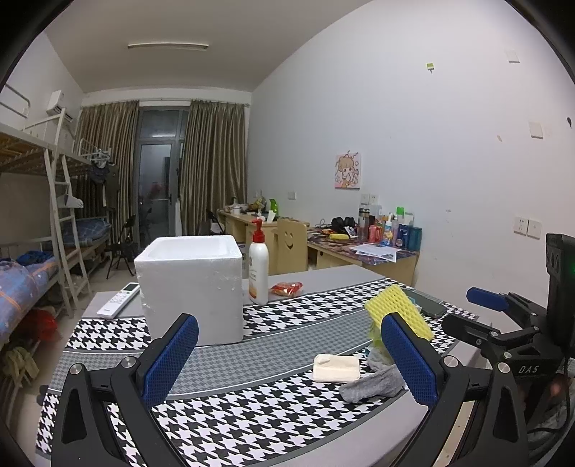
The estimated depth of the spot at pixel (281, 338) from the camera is 39.0 centimeters.
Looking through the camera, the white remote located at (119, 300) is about 40.5 centimeters away.
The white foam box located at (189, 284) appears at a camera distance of 31.0 centimeters.
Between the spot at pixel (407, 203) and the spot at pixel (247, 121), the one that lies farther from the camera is the spot at pixel (247, 121).
